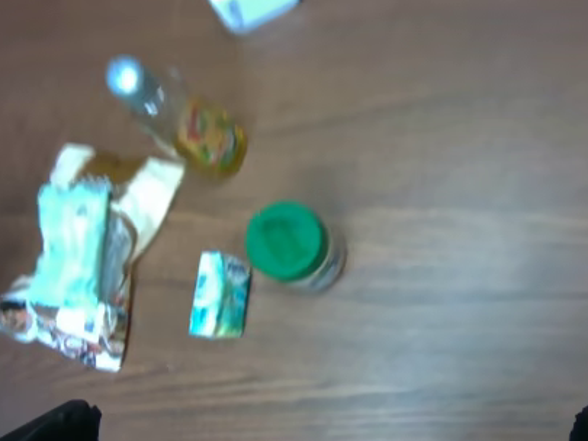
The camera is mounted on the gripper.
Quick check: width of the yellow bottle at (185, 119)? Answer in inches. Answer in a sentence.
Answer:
The yellow bottle at (185, 119) is roughly 1.8 inches across.
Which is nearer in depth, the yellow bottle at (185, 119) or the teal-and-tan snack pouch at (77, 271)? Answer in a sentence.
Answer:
Looking at the yellow bottle at (185, 119) and the teal-and-tan snack pouch at (77, 271), what sits nearer the lens is the yellow bottle.
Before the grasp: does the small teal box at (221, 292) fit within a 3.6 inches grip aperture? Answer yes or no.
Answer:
yes
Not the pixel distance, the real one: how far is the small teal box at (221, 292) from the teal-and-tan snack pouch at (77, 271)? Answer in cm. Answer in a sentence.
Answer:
The direct distance between the small teal box at (221, 292) and the teal-and-tan snack pouch at (77, 271) works out to 16.2 centimetres.
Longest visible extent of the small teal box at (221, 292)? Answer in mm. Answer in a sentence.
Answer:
Judging from the image, the small teal box at (221, 292) is about 78 millimetres long.
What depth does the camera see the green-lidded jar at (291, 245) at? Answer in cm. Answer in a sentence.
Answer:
From where the picture was taken, the green-lidded jar at (291, 245) is about 38.1 centimetres away.
